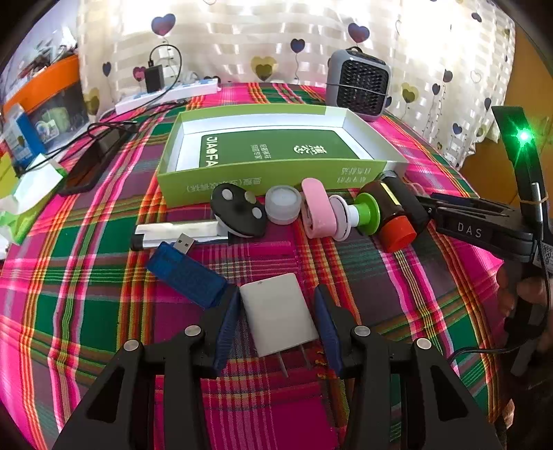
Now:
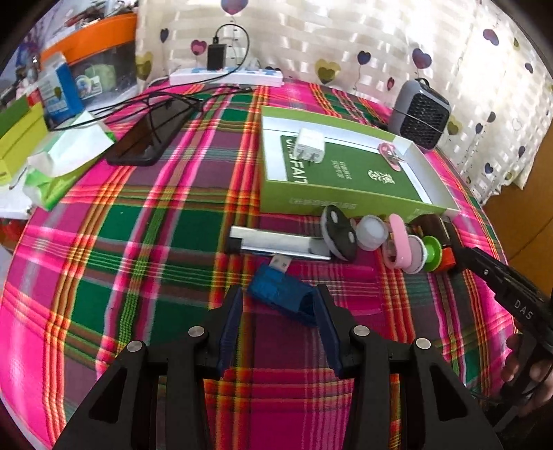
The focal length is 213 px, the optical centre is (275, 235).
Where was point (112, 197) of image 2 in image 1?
[61, 222]
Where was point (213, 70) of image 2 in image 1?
[153, 92]
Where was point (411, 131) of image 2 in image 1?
[349, 100]
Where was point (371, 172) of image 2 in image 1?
[297, 147]
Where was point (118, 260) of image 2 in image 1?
[62, 272]
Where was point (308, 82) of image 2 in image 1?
[247, 82]
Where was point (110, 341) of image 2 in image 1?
[57, 340]
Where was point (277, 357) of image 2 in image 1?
hidden
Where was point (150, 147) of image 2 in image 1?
[93, 174]
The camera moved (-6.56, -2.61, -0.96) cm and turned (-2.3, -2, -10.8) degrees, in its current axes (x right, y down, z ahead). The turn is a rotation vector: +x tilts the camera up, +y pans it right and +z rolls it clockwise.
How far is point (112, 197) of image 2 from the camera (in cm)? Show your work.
Same point in image 1: (61, 222)
Lens distortion: too large to triangulate
Depth ≈ 15.9 cm
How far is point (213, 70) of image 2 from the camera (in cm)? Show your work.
Same point in image 1: (153, 92)
Lens distortion: too large to triangulate
Depth ≈ 35.1 cm
